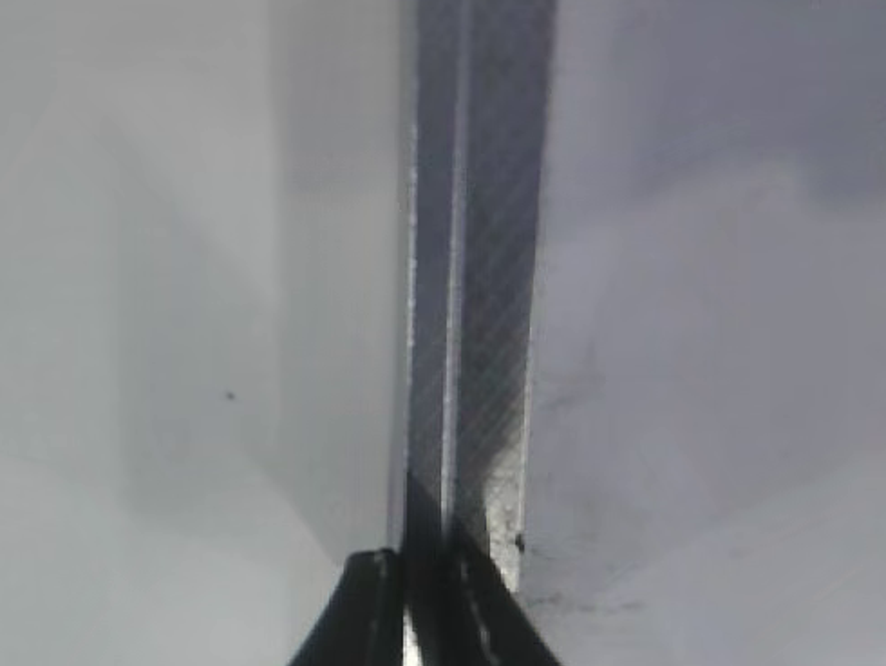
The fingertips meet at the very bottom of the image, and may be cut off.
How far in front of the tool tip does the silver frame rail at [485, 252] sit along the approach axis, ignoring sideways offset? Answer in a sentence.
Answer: Along where the gripper points, the separation between its tips and the silver frame rail at [485, 252] is 9 mm.
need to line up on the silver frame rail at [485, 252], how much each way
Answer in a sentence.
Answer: Getting the TCP in line with the silver frame rail at [485, 252] takes 7 mm right and 52 mm up.
